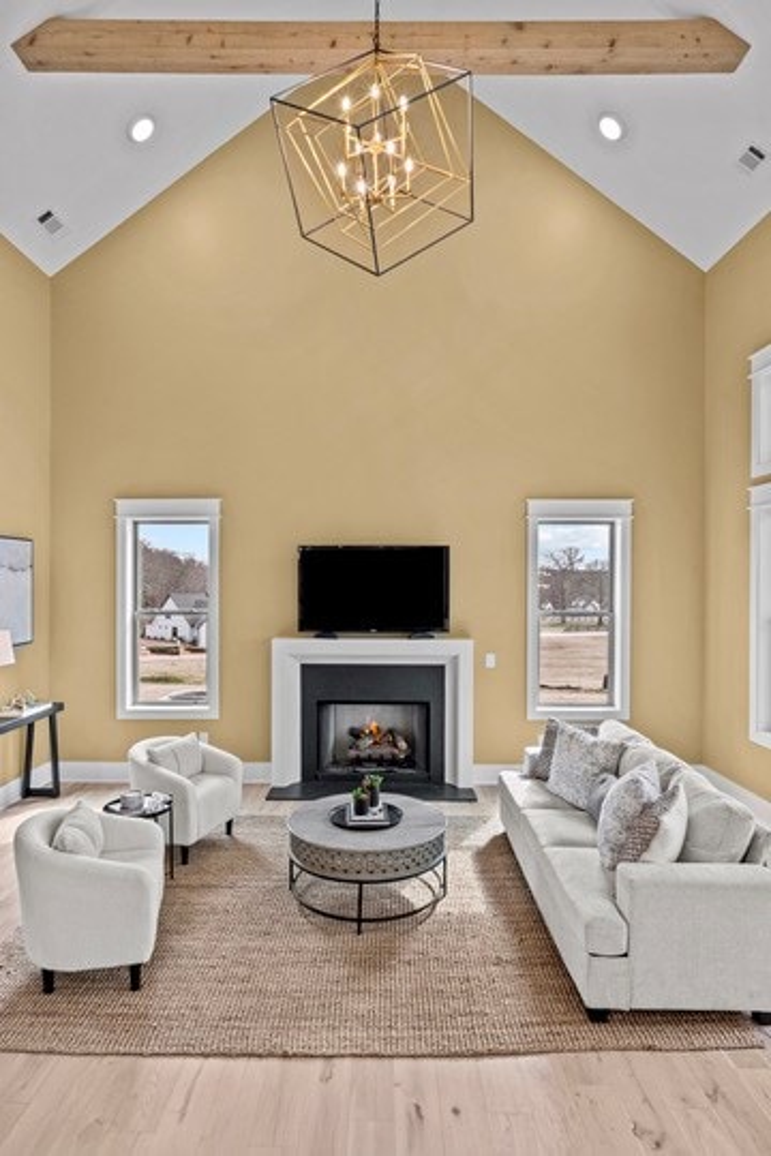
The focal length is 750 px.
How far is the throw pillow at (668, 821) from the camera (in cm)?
333.8
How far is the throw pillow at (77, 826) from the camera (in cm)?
364.8
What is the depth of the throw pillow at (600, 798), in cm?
434.2
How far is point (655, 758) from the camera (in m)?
4.264
